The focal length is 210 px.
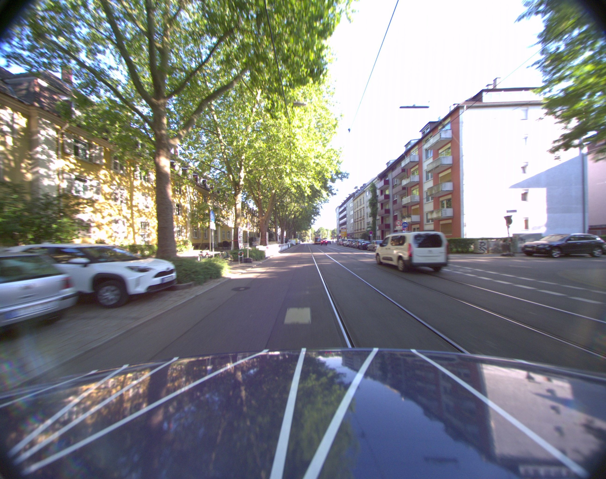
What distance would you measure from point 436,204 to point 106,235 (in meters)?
33.8

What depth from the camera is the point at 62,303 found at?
3.85 m

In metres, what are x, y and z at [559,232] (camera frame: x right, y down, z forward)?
(25.48, -0.91, 21.26)

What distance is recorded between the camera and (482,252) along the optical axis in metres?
18.0

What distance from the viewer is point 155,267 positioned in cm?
593

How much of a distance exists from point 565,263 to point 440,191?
1213 cm

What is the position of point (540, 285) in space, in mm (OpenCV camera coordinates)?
(7969, 1486, 7183)

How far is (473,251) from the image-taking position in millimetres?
19265

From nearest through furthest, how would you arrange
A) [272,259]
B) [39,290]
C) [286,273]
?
[39,290], [286,273], [272,259]

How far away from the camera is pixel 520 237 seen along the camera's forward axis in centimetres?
1795

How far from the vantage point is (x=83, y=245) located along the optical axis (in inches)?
642

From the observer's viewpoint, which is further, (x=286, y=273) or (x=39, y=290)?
(x=286, y=273)

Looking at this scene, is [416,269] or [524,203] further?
[524,203]

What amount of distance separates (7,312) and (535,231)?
33.0m

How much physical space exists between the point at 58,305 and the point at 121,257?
8.67 feet

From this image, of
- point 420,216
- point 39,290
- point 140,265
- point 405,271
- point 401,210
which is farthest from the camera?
point 401,210

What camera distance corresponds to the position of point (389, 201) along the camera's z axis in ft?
135

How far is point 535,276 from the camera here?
8838 mm

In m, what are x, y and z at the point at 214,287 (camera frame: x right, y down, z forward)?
(-3.40, 1.72, 8.03)

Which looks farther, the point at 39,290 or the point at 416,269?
the point at 416,269

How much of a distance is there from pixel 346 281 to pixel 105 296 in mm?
7103

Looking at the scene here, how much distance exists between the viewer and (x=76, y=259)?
5.11 metres

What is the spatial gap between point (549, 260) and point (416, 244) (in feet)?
44.7
